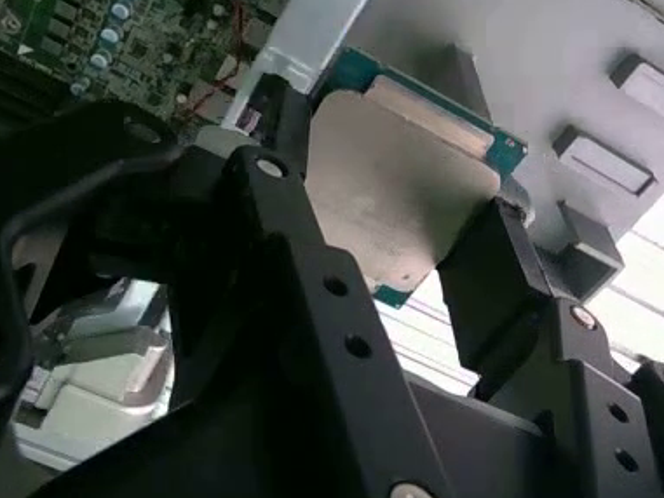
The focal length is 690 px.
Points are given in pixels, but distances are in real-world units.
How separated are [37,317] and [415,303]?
0.371 metres

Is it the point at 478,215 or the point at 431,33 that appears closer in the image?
the point at 478,215

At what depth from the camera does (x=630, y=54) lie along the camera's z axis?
34.2 cm

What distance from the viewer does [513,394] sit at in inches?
4.39

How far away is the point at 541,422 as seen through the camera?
3.84 inches

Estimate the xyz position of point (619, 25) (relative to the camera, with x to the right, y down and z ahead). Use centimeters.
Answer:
(14.3, -11.1, 33.3)

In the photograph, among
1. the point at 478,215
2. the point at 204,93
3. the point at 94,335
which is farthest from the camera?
the point at 204,93

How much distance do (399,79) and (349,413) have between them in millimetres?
83

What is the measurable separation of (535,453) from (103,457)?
53mm

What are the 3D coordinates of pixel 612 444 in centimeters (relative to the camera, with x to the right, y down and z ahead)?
(3.5, 2.4, 8.6)

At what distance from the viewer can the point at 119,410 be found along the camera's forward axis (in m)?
0.269

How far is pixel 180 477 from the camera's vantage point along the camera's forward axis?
0.214ft

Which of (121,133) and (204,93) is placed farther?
(204,93)

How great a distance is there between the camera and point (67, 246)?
0.324 feet

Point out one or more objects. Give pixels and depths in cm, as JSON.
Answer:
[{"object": "cpu", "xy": [391, 169], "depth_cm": 14.1}]

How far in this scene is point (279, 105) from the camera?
13.5 cm

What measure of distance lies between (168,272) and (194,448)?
43 mm

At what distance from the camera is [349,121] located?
0.135 m
